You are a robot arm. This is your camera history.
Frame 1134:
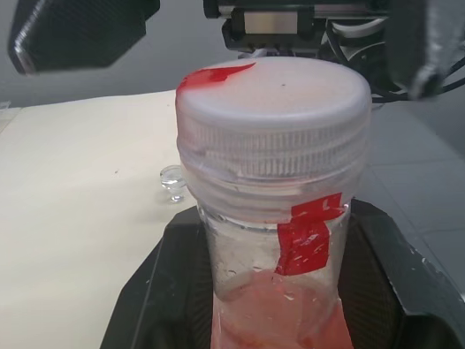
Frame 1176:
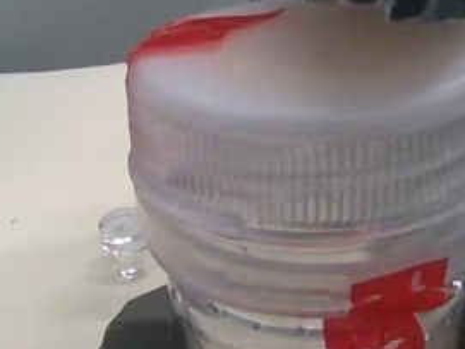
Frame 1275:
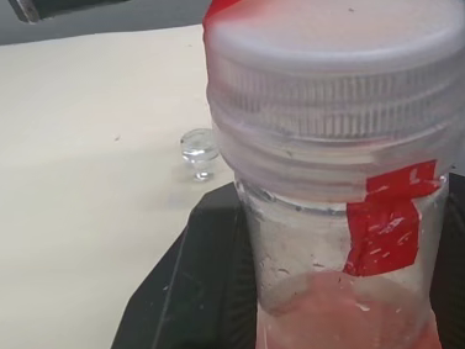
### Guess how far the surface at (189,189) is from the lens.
350 millimeters.

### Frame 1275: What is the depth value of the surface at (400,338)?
83 millimeters.

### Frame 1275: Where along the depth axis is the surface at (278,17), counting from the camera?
63 millimeters.

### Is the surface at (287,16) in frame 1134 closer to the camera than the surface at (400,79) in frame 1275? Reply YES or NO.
NO.

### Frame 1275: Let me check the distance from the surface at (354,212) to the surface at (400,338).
33 millimeters.

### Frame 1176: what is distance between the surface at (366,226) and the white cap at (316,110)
11 millimeters.

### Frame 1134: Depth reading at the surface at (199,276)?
67 millimeters.

